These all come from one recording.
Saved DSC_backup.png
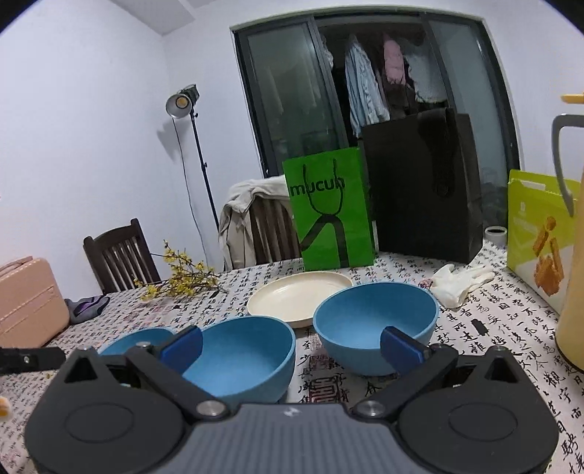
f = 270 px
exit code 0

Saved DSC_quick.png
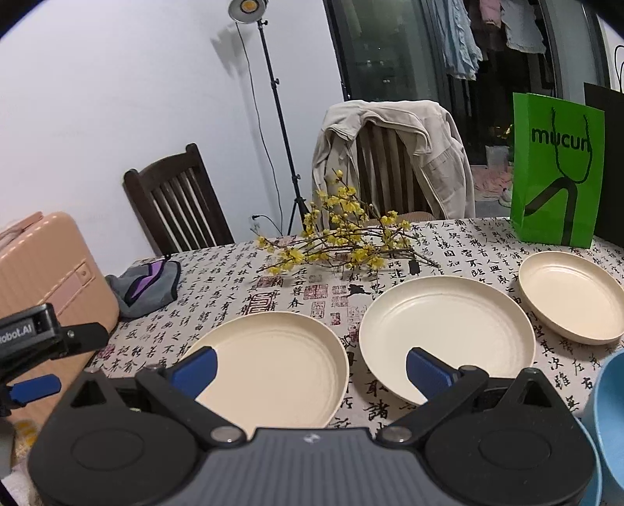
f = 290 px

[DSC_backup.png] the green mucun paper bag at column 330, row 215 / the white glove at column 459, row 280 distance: 32.3 cm
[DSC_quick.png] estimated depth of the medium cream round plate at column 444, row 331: 32.2 cm
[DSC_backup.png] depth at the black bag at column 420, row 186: 55.8 cm
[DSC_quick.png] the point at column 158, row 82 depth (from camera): 75.5 cm
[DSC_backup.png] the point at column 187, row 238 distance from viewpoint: 192.5 cm
